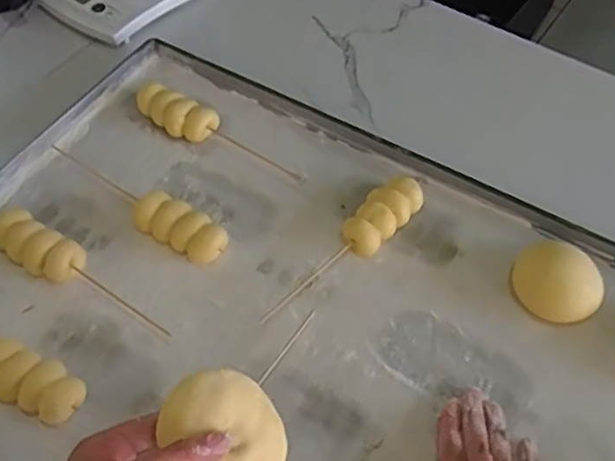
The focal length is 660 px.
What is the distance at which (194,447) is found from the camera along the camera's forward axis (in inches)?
13.59

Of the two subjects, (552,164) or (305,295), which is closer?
(305,295)

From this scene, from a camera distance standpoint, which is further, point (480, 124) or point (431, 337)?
point (480, 124)

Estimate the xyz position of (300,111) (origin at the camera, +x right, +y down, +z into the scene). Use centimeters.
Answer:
(-0.7, -11.5, 63.9)

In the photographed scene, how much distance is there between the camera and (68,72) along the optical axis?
2.225ft

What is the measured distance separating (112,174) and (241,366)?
22.3 centimetres

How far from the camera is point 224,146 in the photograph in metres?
0.616

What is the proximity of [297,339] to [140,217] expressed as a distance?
0.545 feet

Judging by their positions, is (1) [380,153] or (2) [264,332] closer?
(2) [264,332]

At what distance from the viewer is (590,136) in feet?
2.200

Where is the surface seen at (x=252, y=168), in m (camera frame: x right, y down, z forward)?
(-0.051, -0.057, 0.602)

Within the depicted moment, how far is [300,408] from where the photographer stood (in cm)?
47.1

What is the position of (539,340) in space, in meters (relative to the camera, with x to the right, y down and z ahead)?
(0.176, 0.084, 0.507)

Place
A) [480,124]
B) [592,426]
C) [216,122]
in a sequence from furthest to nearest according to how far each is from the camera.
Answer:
1. [480,124]
2. [216,122]
3. [592,426]

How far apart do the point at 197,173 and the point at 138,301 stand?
137 millimetres

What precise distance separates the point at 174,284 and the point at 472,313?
0.776 ft

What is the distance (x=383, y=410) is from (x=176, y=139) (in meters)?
0.308

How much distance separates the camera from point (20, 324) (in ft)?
1.663

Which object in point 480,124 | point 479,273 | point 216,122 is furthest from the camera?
point 480,124

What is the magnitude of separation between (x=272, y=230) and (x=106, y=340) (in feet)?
0.528

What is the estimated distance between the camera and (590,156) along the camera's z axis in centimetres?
66.5

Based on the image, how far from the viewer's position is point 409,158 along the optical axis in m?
0.604

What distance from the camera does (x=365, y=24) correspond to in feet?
2.368
